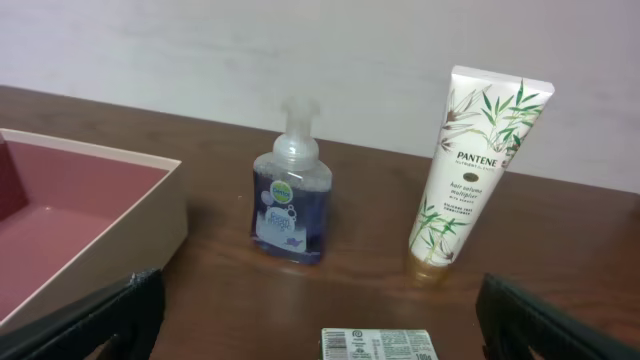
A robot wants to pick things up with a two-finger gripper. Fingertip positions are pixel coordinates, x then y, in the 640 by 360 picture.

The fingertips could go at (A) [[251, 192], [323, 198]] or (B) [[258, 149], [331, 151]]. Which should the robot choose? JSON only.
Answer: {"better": "B", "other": "misses"}

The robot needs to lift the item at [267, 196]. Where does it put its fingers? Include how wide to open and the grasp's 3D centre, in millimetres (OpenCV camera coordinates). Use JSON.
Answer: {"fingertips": [[264, 148], [327, 156]], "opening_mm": 58, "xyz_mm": [-19, -24, 300]}

